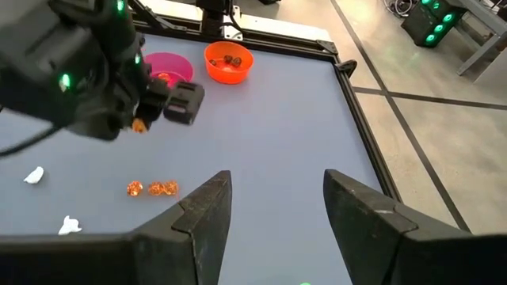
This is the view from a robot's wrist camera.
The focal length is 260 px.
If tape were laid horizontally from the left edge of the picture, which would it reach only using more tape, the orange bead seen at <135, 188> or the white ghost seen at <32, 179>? the orange bead
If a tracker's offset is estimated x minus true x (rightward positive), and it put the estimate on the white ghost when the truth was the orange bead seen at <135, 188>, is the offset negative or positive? negative
